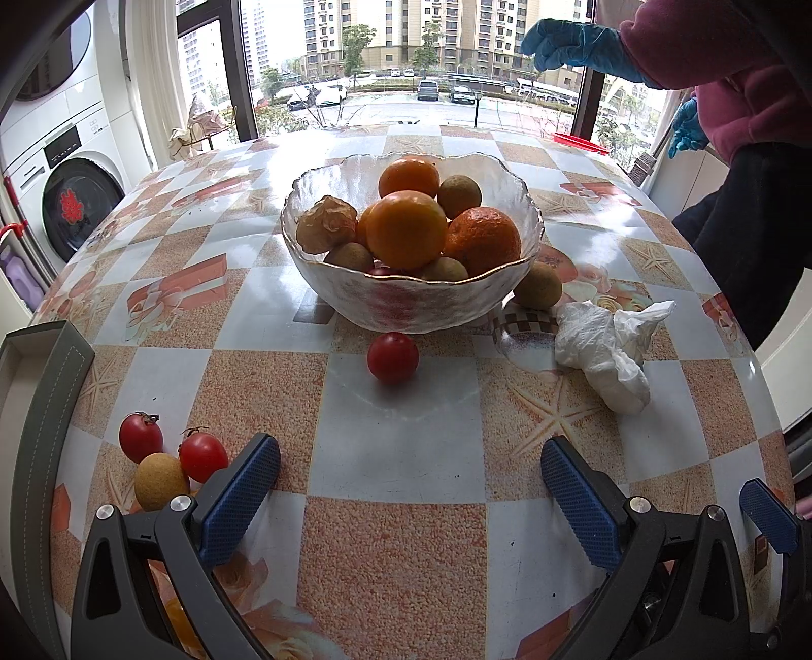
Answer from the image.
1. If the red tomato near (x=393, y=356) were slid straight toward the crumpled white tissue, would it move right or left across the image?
Right.
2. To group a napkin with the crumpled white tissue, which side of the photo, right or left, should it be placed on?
Right.
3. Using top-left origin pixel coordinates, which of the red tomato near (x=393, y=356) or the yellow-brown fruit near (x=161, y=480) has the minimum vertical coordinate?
The red tomato.
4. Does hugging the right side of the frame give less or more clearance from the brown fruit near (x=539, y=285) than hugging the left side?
Less.
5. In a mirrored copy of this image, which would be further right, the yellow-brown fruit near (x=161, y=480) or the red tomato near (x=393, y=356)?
The yellow-brown fruit.
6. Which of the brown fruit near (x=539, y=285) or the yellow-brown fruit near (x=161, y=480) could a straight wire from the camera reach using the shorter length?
The yellow-brown fruit.
